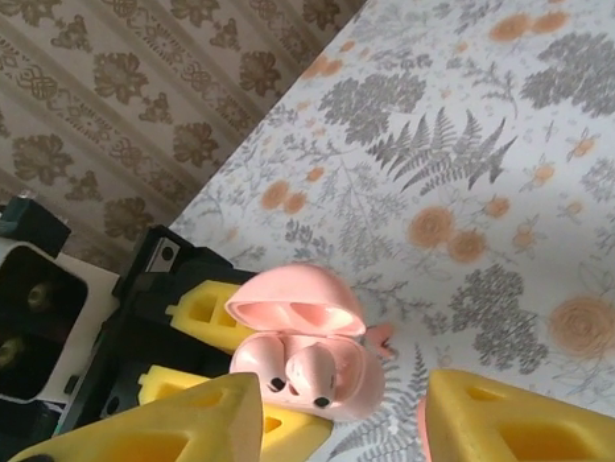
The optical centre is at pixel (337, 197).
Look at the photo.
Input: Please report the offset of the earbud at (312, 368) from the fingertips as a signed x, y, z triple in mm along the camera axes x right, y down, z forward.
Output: (-8, 11, 47)
